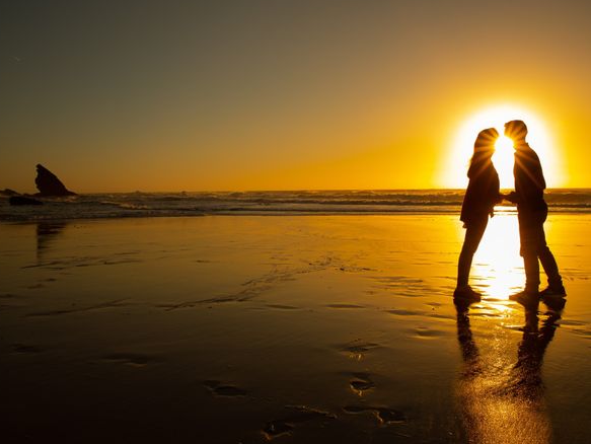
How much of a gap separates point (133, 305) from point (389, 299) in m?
3.01

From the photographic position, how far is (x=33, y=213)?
76.4ft

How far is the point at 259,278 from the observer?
6.72 meters

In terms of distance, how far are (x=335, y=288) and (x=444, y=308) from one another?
1.53 metres

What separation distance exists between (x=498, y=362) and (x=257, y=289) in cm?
328

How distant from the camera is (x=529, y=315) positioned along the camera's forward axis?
4.78 m

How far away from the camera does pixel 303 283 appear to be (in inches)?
252

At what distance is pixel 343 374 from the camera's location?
3.14m

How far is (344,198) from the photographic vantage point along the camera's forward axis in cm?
5417

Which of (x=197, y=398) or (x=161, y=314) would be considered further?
(x=161, y=314)

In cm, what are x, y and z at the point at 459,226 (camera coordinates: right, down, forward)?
(604, 17, 1655)

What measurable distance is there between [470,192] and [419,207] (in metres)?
27.9

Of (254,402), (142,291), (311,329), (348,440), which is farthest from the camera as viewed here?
(142,291)

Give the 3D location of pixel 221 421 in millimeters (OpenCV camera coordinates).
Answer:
(-404, 1087, 2457)

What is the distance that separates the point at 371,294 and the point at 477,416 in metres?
3.20

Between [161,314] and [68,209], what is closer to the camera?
[161,314]

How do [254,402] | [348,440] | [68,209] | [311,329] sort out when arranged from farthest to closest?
1. [68,209]
2. [311,329]
3. [254,402]
4. [348,440]

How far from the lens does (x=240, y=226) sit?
1632cm

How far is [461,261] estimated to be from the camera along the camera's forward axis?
5.83 m

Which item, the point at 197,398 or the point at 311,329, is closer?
the point at 197,398

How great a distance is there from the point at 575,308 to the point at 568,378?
7.83 ft

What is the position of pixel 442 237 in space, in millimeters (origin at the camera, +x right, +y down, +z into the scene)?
(4177, 448, 12787)

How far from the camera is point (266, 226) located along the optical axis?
16449 millimetres
